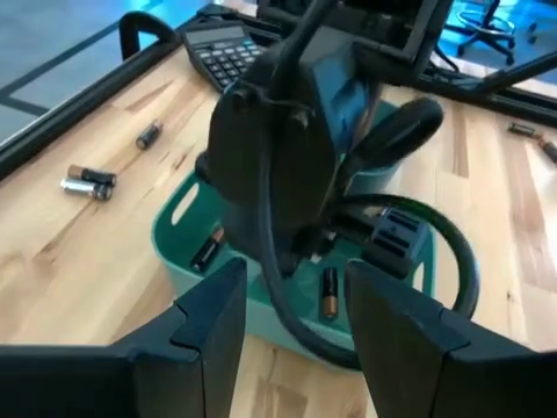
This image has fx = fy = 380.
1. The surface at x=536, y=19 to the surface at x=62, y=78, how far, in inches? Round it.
Around 163 in
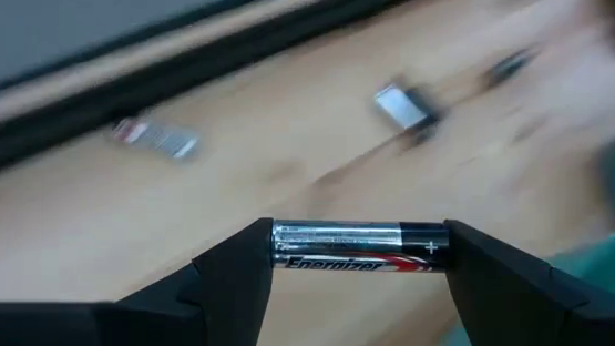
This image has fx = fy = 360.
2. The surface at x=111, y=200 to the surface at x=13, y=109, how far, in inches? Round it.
Around 3 in
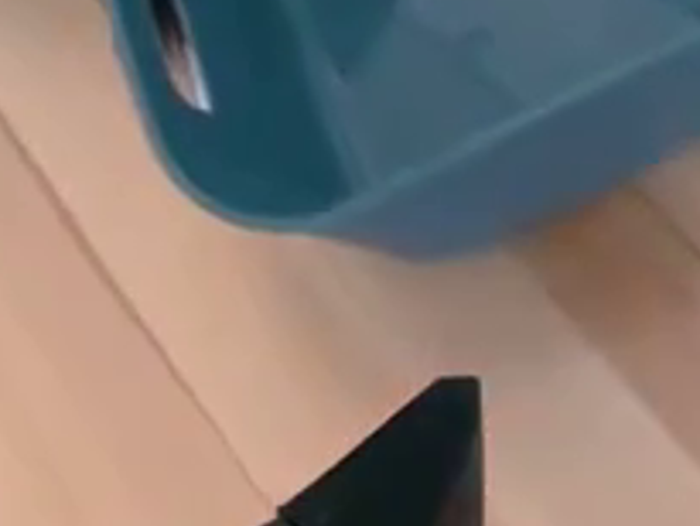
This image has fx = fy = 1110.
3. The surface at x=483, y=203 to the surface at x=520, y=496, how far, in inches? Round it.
Around 3 in
